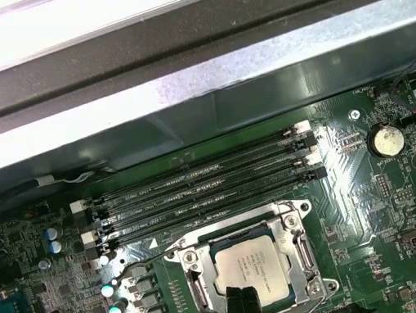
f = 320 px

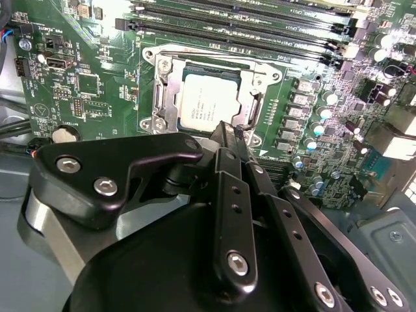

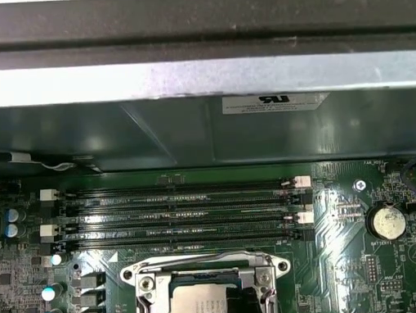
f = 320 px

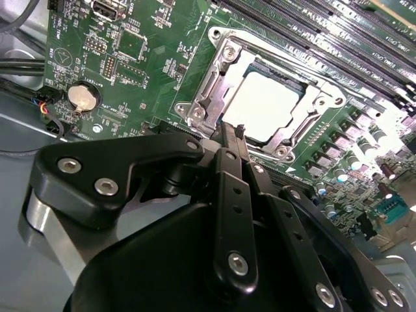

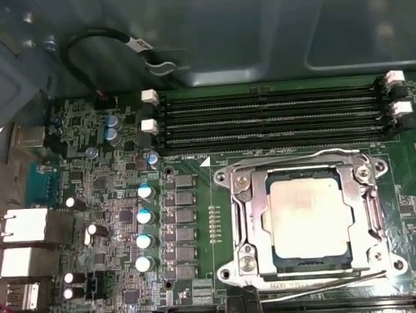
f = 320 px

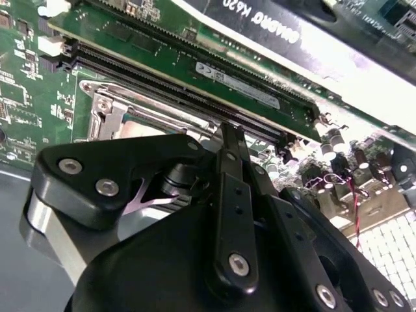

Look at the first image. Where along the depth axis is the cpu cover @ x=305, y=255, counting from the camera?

202 mm

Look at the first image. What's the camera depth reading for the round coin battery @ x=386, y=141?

205 mm

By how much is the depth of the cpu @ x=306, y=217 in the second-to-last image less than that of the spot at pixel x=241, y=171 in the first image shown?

39 mm

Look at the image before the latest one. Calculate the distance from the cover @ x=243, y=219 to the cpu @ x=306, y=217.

35 mm

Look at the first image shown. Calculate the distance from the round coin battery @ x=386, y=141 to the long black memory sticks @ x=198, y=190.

126 mm

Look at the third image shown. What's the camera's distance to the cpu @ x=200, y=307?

182 mm

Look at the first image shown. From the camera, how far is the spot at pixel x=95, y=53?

67 mm

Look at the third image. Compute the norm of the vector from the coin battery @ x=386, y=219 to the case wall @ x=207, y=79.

178 mm

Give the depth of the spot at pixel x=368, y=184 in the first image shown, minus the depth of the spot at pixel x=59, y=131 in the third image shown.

86 mm

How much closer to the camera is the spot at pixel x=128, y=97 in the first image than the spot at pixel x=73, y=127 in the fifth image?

150 mm

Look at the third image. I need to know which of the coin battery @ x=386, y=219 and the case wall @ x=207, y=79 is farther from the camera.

the coin battery

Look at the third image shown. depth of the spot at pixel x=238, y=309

133 mm

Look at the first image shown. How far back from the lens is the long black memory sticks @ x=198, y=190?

213 mm

